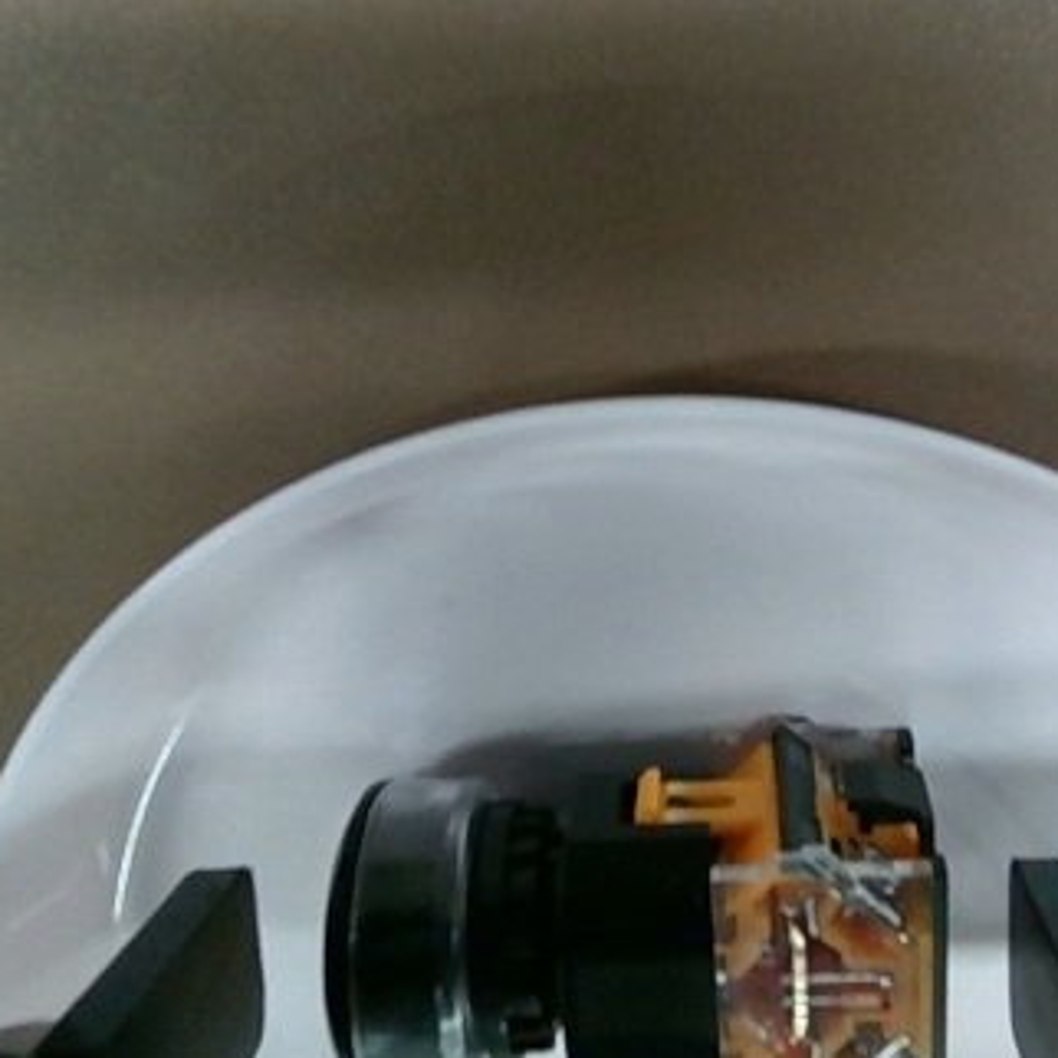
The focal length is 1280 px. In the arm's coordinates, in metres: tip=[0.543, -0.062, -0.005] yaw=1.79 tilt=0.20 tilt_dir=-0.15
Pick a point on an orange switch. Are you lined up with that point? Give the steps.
Orange switch: at (648, 961)
Going straight down, the gripper lands at: (633, 885)
Offset right in the image ≈ 0.006 m
Offset up in the image ≈ 0.011 m (measured parallel to the ground, though from here the point appears below the landing spot)
Image right, in the arm's axes = (cos(yaw), sin(yaw)) = (cos(1.79), sin(1.79)) = (-0.217, 0.976)
Image up, in the arm's axes = (-sin(yaw), cos(yaw)) = (-0.976, -0.217)
Move = offset right · image right + offset up · image up = 0.006 · (-0.217, 0.976) + 0.011 · (-0.976, -0.217) = (-0.012, 0.003) m
New position = tip + move = (0.543, -0.062) + (-0.012, 0.003) = (0.531, -0.059) m
Distance to move = √((-0.012)² + 0.003²) = 0.012 m
Lined up (within 0.02 m)? 0.012 < 0.02, so yes
